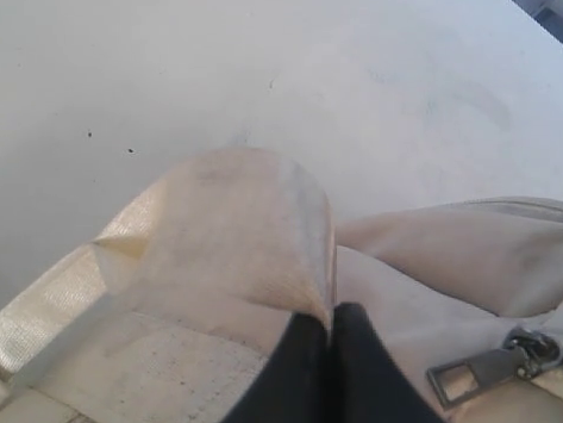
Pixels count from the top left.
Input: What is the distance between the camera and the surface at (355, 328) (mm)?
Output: Around 103 millimetres
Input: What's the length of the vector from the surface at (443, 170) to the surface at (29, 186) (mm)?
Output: Around 275 millimetres
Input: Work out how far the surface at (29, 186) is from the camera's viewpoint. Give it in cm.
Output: Around 31.9 centimetres
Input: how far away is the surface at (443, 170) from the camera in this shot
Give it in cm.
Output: Around 42.8 centimetres
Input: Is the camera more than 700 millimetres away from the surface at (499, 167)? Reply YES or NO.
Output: NO
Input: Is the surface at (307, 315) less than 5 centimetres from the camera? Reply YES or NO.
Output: NO
